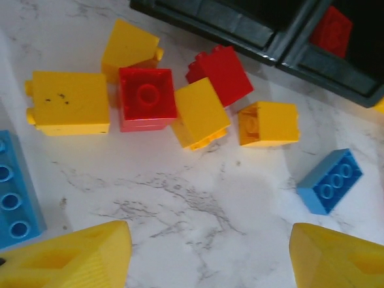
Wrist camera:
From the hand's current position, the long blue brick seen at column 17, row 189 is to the left.
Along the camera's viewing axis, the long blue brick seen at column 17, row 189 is 14 centimetres out.
